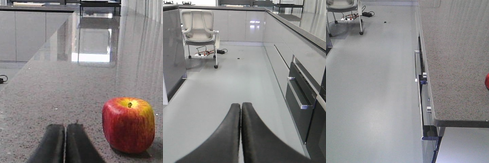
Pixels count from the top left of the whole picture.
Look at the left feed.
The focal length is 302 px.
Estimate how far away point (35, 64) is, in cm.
90.0
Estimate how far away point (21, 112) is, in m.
0.531
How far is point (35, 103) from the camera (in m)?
0.572
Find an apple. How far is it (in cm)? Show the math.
Location: (128, 125)
Edges: (128, 97), (128, 153)
Size in the image = 153 − 97 = 56 px
Physical size ≈ 7.4 cm
Depth = focal length × physical size ÷ size in the image = 302 × 7.4 ÷ 56 = 39.9 cm
